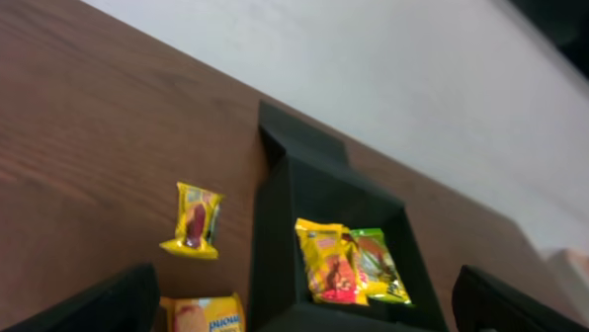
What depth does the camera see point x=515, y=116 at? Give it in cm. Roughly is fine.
around 74 centimetres
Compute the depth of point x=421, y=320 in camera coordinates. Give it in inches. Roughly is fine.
around 14 inches
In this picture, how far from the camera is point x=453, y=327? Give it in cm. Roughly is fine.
around 46 centimetres
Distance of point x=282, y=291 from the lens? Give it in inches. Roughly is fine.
around 11 inches
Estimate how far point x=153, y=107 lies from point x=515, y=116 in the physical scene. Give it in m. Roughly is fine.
around 0.78 metres
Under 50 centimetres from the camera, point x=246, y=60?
no
